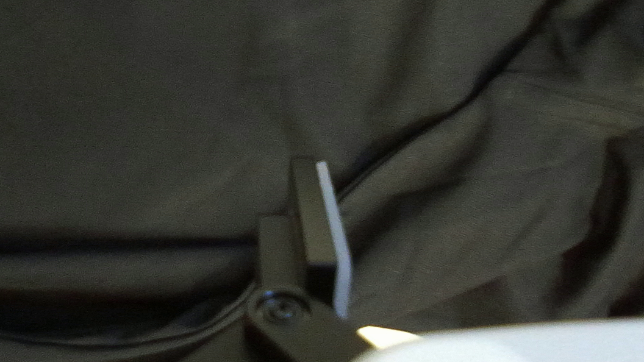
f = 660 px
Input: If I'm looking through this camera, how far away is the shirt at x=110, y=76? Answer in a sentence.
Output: From where the picture was taken, the shirt at x=110, y=76 is about 30.0 cm away.
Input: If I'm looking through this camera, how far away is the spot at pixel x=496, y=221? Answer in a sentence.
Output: From where the picture was taken, the spot at pixel x=496, y=221 is about 28.9 cm away.
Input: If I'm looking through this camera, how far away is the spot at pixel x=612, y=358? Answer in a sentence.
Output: From where the picture was taken, the spot at pixel x=612, y=358 is about 7.8 cm away.
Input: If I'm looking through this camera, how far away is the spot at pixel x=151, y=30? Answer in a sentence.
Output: From where the picture was taken, the spot at pixel x=151, y=30 is about 29.7 cm away.
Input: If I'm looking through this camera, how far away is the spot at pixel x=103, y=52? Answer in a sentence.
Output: From where the picture was taken, the spot at pixel x=103, y=52 is about 29.8 cm away.
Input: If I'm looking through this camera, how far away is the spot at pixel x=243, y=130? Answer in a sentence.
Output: From where the picture was taken, the spot at pixel x=243, y=130 is about 30.4 cm away.
